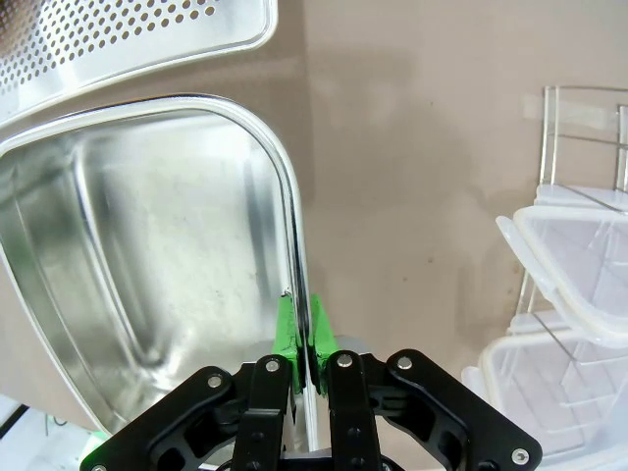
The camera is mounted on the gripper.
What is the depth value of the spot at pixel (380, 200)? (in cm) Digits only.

26.9

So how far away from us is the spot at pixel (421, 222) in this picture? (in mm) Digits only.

272

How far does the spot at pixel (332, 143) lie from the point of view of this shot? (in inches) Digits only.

10.2

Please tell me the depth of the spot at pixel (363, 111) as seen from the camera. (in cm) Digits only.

24.8

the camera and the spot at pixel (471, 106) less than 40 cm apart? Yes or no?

Yes

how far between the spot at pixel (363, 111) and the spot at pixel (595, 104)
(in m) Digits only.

0.204

